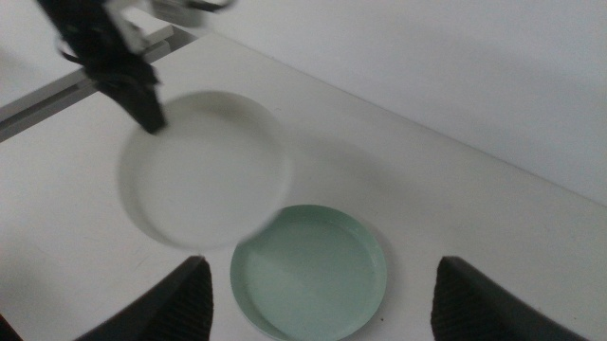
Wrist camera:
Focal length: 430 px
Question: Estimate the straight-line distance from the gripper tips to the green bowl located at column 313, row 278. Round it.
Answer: The gap is 40 cm.

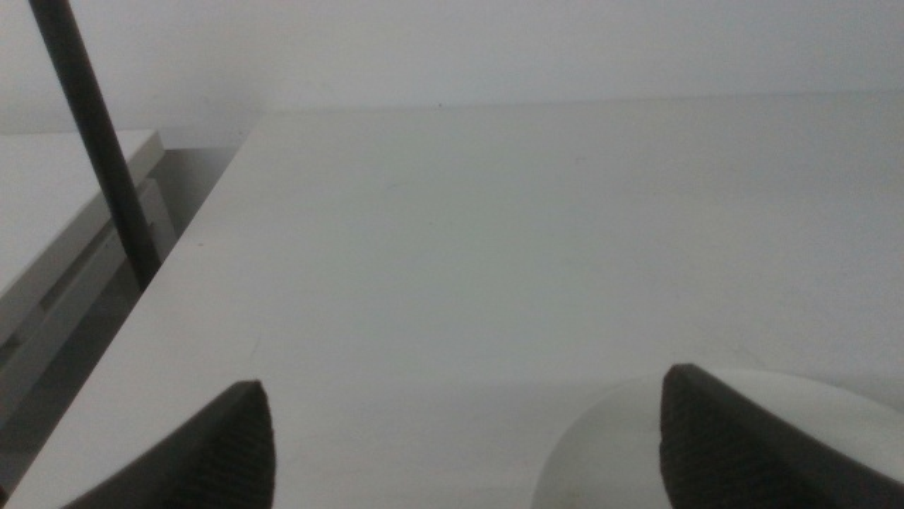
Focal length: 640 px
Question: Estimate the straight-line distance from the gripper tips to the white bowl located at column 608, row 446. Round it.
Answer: The gap is 17 cm.

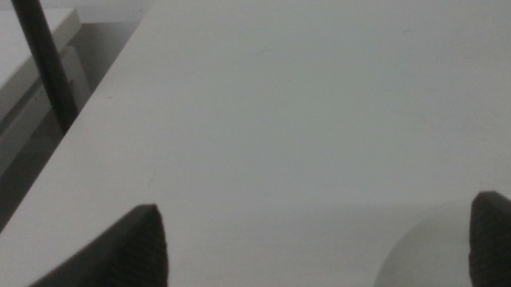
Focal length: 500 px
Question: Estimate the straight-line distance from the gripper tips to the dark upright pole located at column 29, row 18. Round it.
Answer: The gap is 37 cm.

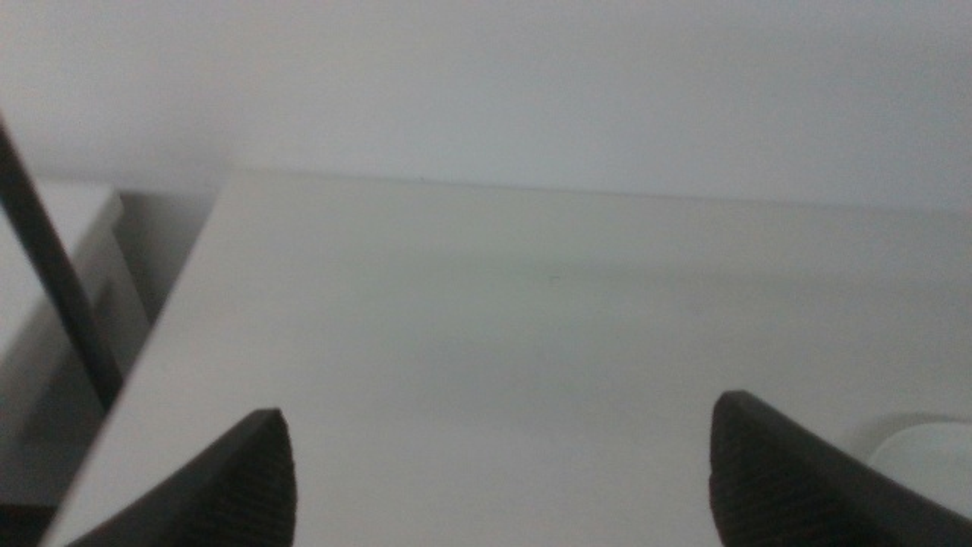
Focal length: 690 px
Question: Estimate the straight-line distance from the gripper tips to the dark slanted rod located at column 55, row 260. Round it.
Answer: The gap is 38 cm.

